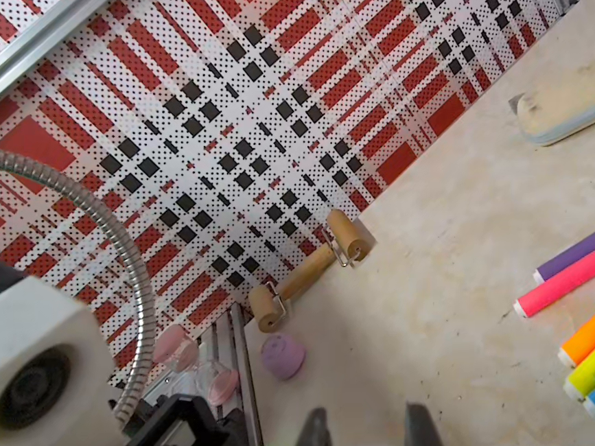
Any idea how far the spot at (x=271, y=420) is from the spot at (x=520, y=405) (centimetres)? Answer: about 27.6 centimetres
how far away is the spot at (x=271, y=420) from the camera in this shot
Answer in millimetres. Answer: about 520 millimetres
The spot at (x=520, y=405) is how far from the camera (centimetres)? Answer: about 32.9 centimetres
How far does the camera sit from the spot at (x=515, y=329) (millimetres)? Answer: about 371 millimetres
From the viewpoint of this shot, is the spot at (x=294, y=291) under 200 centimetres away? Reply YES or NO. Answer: YES
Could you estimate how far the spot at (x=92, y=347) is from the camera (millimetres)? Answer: about 134 millimetres
